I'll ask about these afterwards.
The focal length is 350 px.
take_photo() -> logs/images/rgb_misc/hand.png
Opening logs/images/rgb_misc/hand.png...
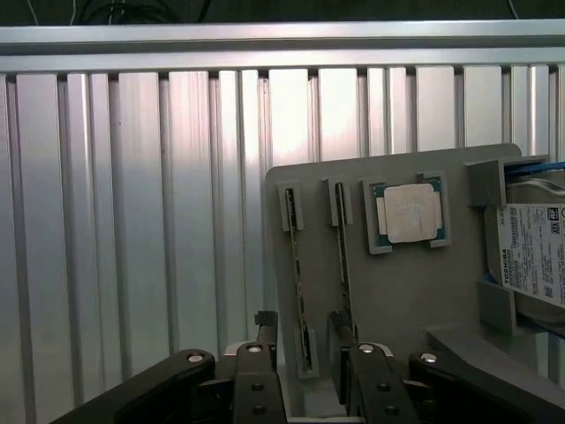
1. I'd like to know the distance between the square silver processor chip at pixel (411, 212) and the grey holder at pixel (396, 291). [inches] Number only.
2.5
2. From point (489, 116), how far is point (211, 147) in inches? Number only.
9.0
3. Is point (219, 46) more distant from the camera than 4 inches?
yes
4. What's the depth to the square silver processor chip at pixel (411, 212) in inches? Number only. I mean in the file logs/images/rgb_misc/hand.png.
10.3
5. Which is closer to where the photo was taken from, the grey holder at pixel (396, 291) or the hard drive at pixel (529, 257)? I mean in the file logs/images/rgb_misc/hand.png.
hard drive
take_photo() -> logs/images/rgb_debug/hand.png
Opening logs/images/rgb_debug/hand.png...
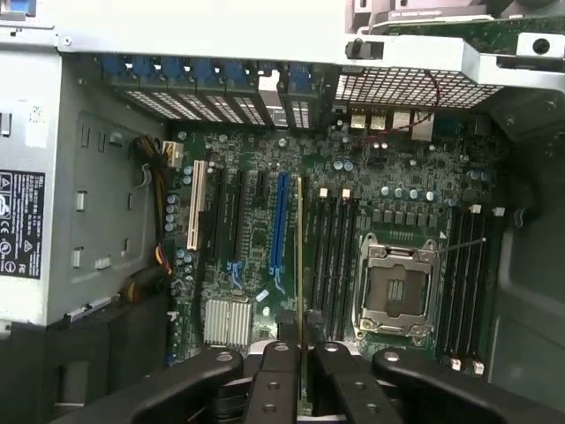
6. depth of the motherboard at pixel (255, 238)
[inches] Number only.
13.5
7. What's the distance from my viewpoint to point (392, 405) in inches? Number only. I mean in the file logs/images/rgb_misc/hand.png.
3.1
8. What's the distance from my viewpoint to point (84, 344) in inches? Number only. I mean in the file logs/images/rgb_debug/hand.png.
8.9
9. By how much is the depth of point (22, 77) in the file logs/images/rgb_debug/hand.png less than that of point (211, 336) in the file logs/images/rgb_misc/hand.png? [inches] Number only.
3.0
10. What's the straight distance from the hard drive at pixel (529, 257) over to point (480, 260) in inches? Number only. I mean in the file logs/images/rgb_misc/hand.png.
2.1
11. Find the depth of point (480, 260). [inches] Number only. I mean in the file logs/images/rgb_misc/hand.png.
10.8
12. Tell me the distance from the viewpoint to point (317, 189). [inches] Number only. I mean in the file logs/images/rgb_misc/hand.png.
10.7
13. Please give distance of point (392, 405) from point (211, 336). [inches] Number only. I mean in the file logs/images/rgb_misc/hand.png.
8.9
